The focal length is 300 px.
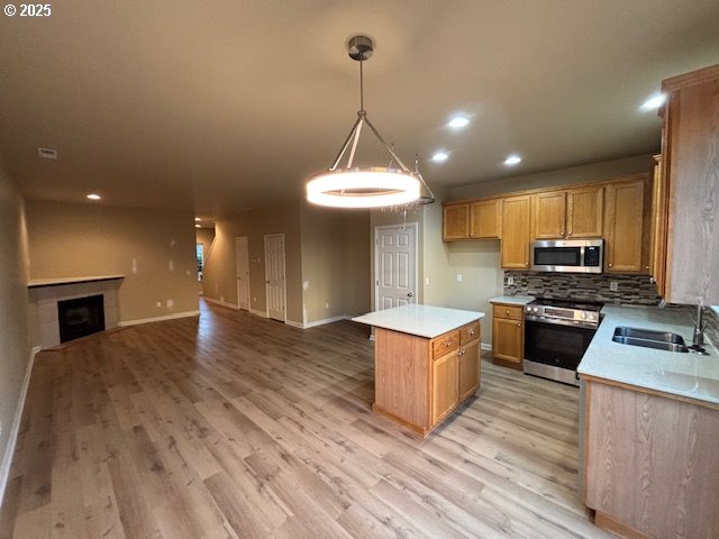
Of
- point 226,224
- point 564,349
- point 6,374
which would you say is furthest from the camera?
point 226,224

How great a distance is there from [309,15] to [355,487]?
268 cm

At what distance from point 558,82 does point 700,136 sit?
0.80 meters

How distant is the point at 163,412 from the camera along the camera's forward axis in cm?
301

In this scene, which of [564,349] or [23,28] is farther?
[564,349]

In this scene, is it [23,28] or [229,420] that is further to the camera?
[229,420]

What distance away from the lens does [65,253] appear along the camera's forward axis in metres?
5.92

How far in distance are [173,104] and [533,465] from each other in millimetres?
3646

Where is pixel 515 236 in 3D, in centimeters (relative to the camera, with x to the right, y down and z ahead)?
(208, -44, 407)

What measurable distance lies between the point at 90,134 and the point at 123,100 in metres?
0.89

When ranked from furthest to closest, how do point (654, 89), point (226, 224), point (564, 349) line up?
point (226, 224), point (564, 349), point (654, 89)

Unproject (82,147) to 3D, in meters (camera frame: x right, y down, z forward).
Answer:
(-2.65, -1.17, 2.91)

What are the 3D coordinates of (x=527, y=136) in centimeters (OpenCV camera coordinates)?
(155, -123, 282)

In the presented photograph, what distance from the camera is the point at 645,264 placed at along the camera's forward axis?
3.25m

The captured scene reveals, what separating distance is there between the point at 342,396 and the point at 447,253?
2.95 meters

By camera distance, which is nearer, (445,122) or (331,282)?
(445,122)

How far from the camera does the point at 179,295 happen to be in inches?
292

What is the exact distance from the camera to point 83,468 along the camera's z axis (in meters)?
2.23

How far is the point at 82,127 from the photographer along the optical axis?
2.46 metres

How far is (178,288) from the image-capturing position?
24.3 ft

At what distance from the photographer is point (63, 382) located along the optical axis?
376cm

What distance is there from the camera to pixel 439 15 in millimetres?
1354

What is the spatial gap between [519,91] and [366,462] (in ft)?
9.25
